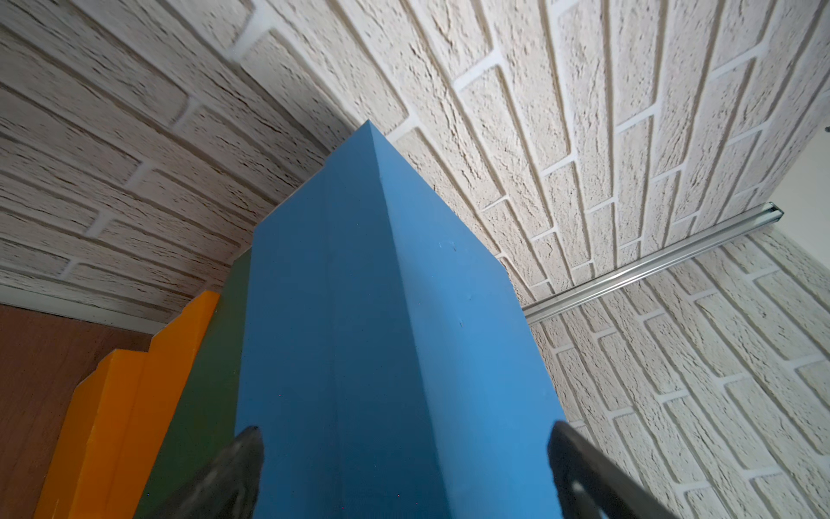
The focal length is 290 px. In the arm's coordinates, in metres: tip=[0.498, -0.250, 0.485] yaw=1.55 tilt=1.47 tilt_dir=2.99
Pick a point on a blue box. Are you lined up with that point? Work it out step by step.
Blue box: pixel (382, 337)
Going straight down, the gripper lands at: (394, 435)
Offset right in the picture ≈ -0.012 m
Offset up in the picture ≈ 0.031 m
Picture right, in the arm's axes = (cos(yaw), sin(yaw)) = (cos(1.55), sin(1.55)) = (0.021, 1.000)
Picture up, in the arm's axes = (-sin(yaw), cos(yaw)) = (-1.000, 0.021)
Move = offset right × picture right + offset up × picture up = -0.012 × (0.021, 1.000) + 0.031 × (-1.000, 0.021) = (-0.031, -0.011) m
Goal = tip + move = (0.498, -0.250) + (-0.031, -0.011) = (0.467, -0.261) m
Distance to move = √((-0.031)² + (-0.011)²) = 0.033 m
Lined up (within 0.02 m)? 0.033 ≥ 0.02, so no
